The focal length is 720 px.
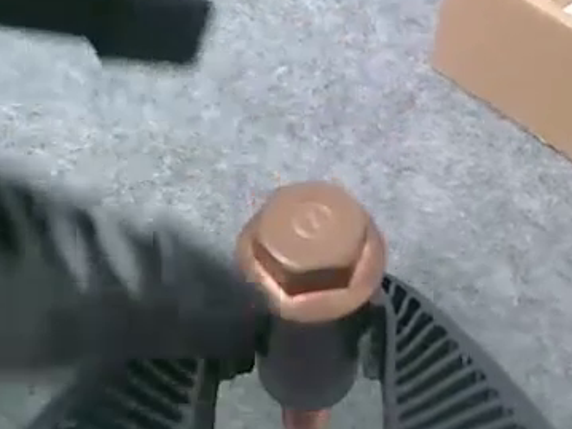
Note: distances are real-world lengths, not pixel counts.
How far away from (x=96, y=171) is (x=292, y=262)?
0.223 m

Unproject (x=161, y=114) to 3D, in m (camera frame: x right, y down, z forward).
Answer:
(-0.056, -0.045, 0.327)

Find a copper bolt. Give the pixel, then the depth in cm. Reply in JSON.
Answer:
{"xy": [311, 241], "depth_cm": 10.8}

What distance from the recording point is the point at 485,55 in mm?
310

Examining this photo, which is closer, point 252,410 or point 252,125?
point 252,410

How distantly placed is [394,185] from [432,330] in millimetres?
200

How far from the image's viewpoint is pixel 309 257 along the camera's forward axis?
10.6 cm

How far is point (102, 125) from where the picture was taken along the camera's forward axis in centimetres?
32.4

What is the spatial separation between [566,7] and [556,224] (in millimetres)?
130

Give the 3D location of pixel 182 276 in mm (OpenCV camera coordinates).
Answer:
(-14, 8, 101)

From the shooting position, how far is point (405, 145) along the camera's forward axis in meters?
0.317

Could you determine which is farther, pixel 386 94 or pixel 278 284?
pixel 386 94

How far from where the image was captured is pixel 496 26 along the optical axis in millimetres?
293

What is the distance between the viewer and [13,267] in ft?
0.262

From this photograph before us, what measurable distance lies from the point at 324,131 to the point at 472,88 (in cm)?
7.5

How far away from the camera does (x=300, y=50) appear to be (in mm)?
345

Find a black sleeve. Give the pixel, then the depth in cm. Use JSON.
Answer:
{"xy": [305, 359], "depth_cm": 11.9}

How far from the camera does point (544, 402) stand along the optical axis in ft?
0.855

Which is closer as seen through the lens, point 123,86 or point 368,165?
point 368,165
